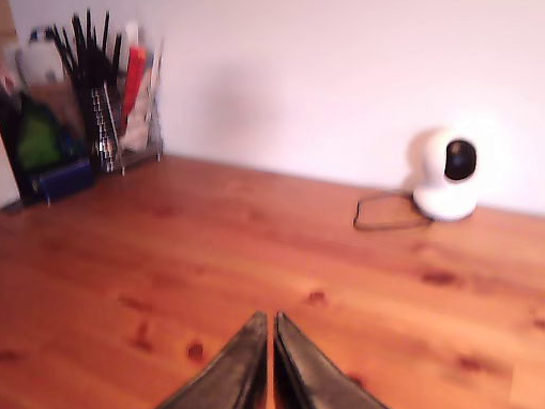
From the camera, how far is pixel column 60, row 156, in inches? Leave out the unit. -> 34.2
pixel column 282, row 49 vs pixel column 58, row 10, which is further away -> pixel column 58, row 10
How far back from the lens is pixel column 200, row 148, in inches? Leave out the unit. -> 39.3
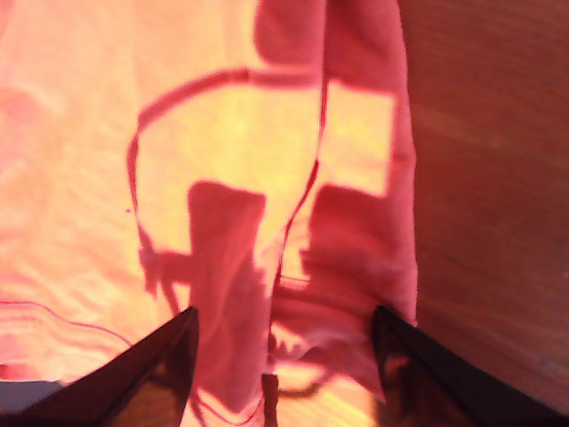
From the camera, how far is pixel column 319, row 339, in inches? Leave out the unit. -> 5.5
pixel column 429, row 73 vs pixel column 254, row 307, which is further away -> pixel column 254, row 307
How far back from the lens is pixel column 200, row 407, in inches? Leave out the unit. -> 6.2
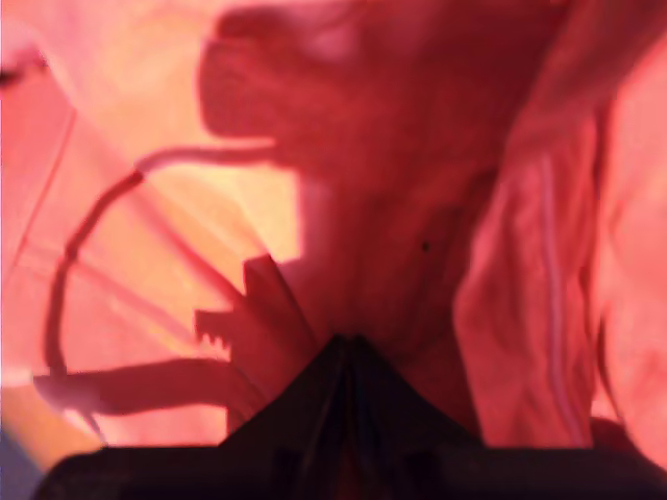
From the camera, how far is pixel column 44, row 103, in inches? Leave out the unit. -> 5.6
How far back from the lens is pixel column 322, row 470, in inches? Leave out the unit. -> 3.6
